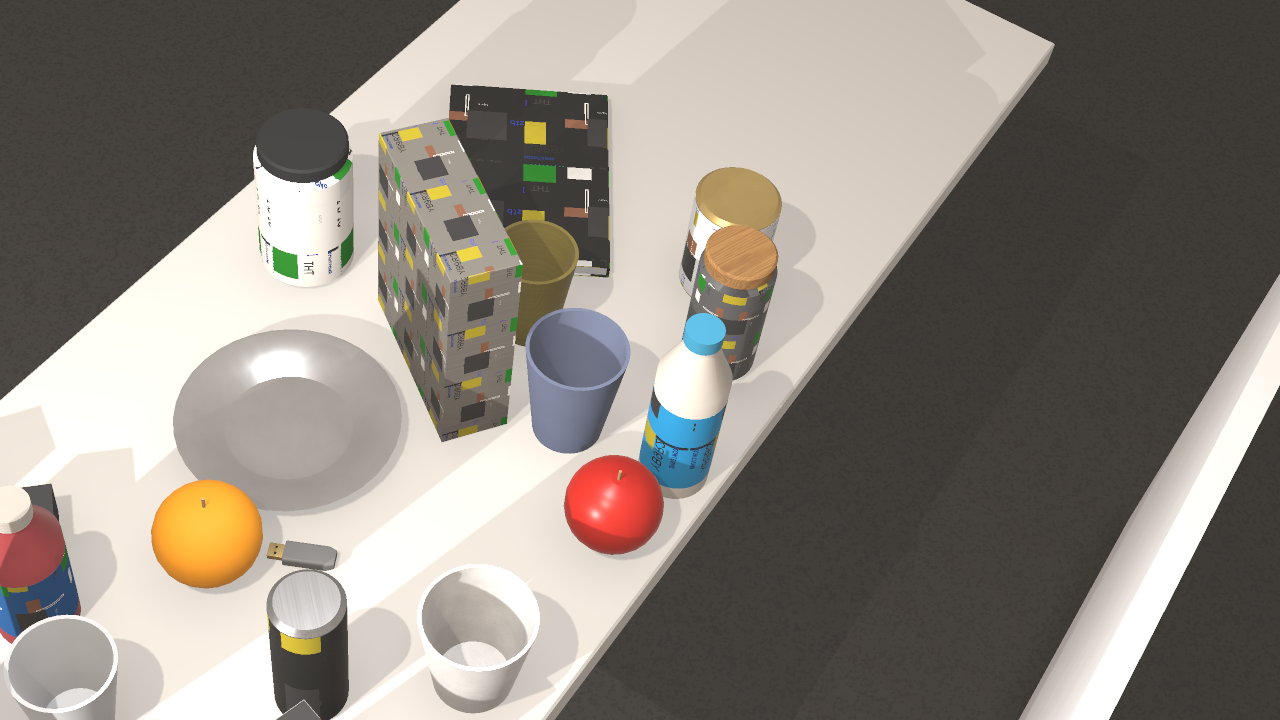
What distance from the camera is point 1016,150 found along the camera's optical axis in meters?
2.66

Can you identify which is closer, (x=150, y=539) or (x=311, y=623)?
(x=311, y=623)

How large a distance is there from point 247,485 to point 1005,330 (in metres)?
1.33

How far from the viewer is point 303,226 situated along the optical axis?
4.771 ft

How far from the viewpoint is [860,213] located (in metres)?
1.65

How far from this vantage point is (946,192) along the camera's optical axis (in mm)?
1704

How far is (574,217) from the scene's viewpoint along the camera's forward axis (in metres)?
1.59

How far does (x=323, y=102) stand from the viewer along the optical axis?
254.6cm

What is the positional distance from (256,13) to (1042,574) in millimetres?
1395

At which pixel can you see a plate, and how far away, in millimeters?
[288, 418], 1431 millimeters

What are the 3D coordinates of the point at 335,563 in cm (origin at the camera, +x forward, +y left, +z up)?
(135.9, 23.3, -15.5)

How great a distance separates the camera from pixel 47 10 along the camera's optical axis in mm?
2594

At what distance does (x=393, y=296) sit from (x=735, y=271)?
28.5 cm

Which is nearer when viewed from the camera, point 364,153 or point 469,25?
point 364,153

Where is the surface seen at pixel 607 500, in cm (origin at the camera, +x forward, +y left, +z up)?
(134.3, 2.5, -10.6)

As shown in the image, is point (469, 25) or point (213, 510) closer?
point (213, 510)

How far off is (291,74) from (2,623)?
144.0 centimetres

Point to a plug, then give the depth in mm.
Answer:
[303, 555], 1349 mm

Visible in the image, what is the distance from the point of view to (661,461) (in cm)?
139.8
